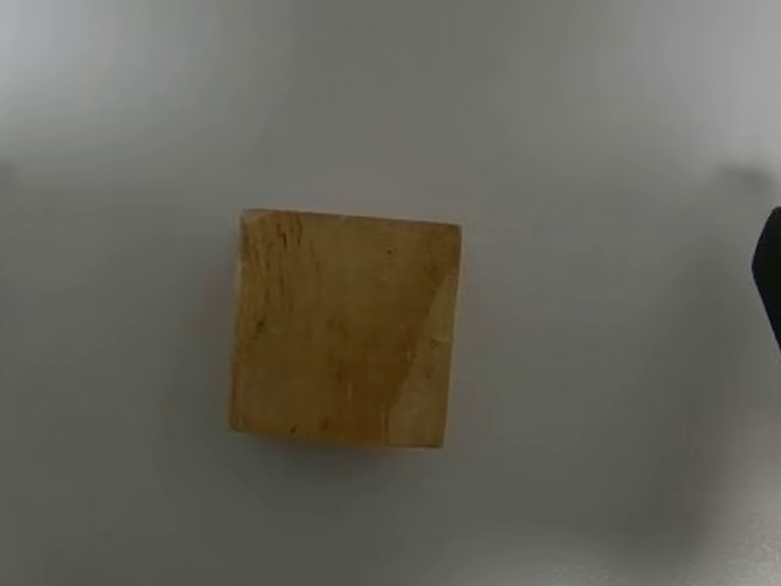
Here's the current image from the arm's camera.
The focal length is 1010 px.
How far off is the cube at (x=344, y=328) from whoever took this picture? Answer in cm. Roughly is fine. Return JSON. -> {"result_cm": 12}
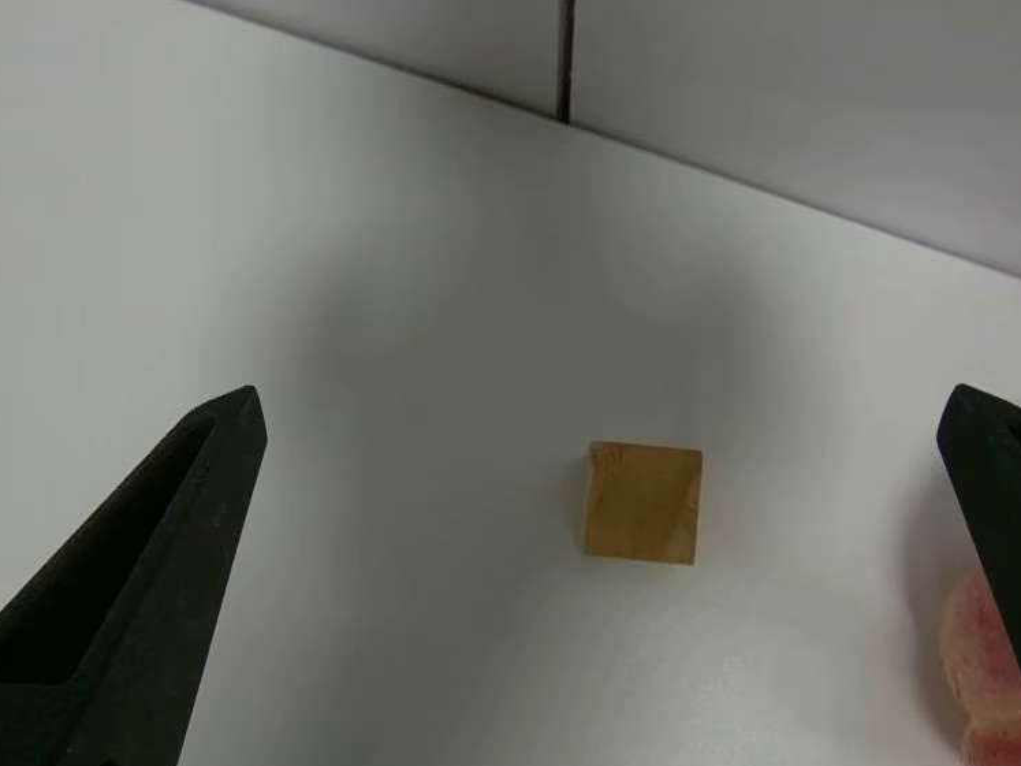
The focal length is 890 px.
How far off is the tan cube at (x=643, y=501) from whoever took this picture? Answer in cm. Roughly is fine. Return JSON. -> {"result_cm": 20}
